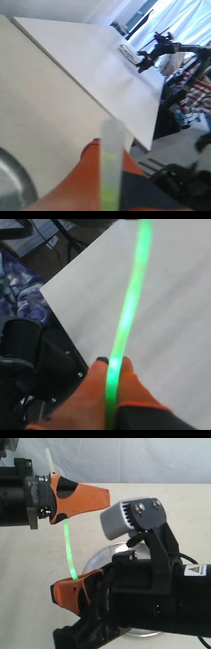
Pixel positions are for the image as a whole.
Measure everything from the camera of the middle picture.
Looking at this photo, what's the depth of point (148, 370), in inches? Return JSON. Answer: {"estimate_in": 15.3}
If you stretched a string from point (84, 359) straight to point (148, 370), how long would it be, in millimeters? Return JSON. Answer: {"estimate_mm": 160}
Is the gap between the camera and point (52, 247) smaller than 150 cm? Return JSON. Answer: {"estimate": false}
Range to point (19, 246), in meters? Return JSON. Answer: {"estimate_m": 2.011}
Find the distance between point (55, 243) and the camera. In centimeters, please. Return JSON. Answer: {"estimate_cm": 220.1}
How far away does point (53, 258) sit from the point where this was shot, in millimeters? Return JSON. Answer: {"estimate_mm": 2047}
